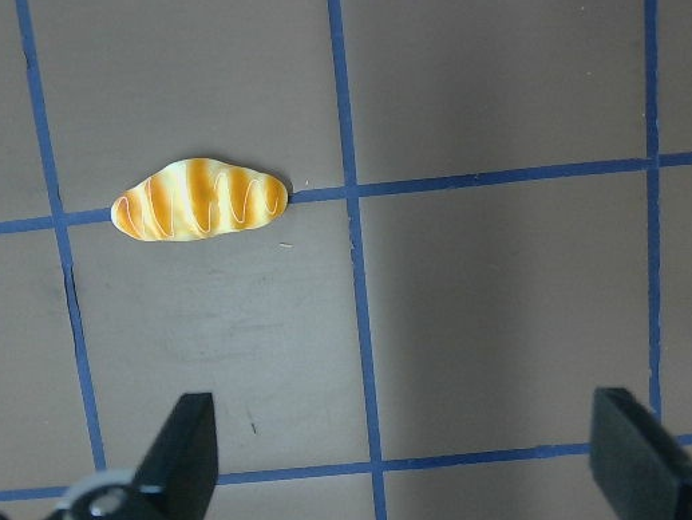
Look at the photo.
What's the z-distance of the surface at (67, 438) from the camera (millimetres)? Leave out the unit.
544
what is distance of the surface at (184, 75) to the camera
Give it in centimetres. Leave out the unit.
48.4
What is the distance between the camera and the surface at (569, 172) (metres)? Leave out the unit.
0.488
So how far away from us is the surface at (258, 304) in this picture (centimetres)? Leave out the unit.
51.7
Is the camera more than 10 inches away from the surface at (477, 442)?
Yes
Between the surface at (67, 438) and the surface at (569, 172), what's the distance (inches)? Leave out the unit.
18.7
